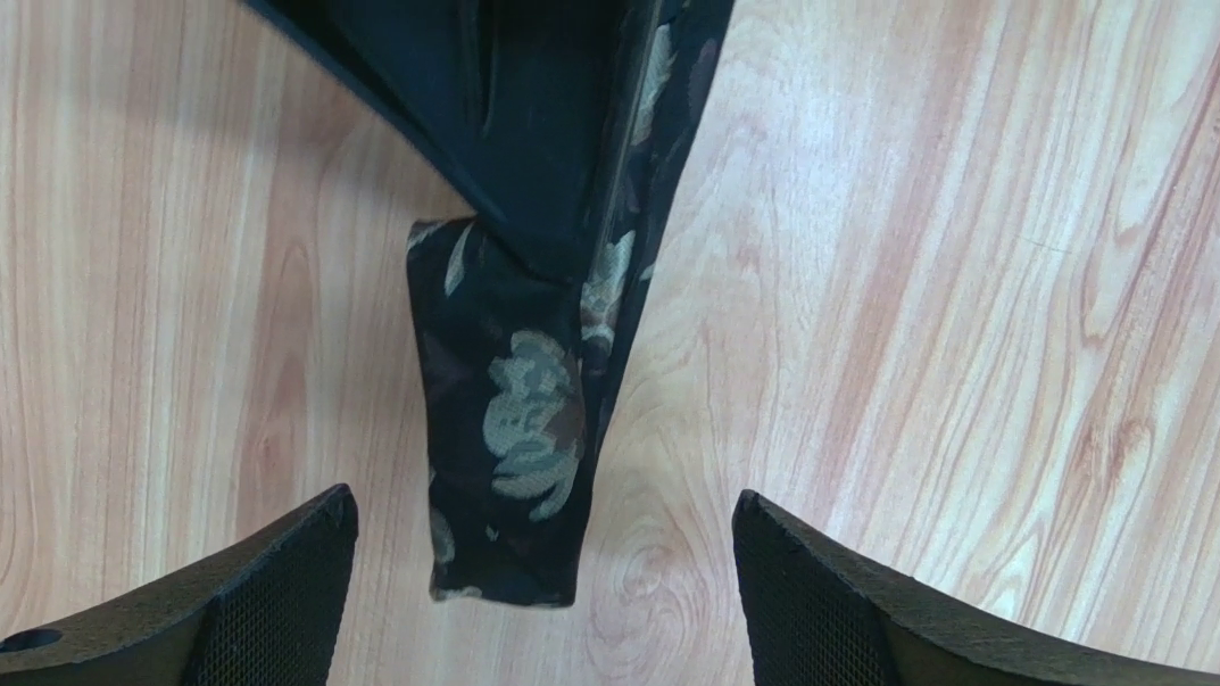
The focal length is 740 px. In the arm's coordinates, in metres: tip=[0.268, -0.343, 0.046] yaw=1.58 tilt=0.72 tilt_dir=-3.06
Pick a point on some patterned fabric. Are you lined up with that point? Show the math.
Patterned fabric: at (523, 331)
Going straight down, the gripper lands at: (546, 499)
Gap right in the image ≈ -0.005 m
Gap up in the image ≈ 0.036 m
Image right, in the arm's axes = (cos(yaw), sin(yaw)) = (cos(1.58), sin(1.58)) = (-0.009, 1.000)
Image up, in the arm's axes = (-sin(yaw), cos(yaw)) = (-1.000, -0.009)
Move = gap right × image right + gap up × image up = -0.005 × (-0.009, 1.000) + 0.036 × (-1.000, -0.009) = (-0.036, -0.005) m
Target = tip + move = (0.268, -0.343) + (-0.036, -0.005) = (0.232, -0.348) m
Length of the move = √((-0.036)² + (-0.005)²) = 0.036 m
Lined up (within 0.02 m)? 0.036 ≥ 0.02, so no
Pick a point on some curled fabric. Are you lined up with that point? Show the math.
Curled fabric: at (549, 115)
Going straight down, the gripper lands at: (546, 499)
Gap right in the image ≈ 0.002 m
Gap up in the image ≈ 0.071 m
Image right, in the arm's axes = (cos(yaw), sin(yaw)) = (cos(1.58), sin(1.58)) = (-0.009, 1.000)
Image up, in the arm's axes = (-sin(yaw), cos(yaw)) = (-1.000, -0.009)
Move = gap right × image right + gap up × image up = 0.002 × (-0.009, 1.000) + 0.071 × (-1.000, -0.009) = (-0.071, 0.001) m
Target = tip + move = (0.268, -0.343) + (-0.071, 0.001) = (0.197, -0.342) m
Length of the move = √((-0.071)² + 0.001²) = 0.071 m
Lined up (within 0.02 m)? 0.071 ≥ 0.02, so no
